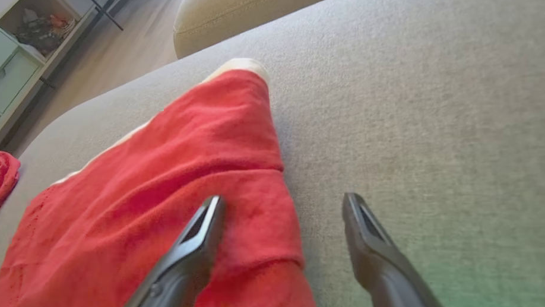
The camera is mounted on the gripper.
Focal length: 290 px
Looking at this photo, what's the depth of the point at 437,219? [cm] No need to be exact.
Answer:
~10 centimeters.
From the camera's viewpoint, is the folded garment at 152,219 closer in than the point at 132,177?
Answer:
Yes.
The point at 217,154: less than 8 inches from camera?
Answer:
Yes.
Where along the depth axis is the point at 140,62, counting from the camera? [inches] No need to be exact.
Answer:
~63 inches.
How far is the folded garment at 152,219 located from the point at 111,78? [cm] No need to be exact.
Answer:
~185 centimeters.
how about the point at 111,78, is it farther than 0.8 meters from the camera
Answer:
Yes.
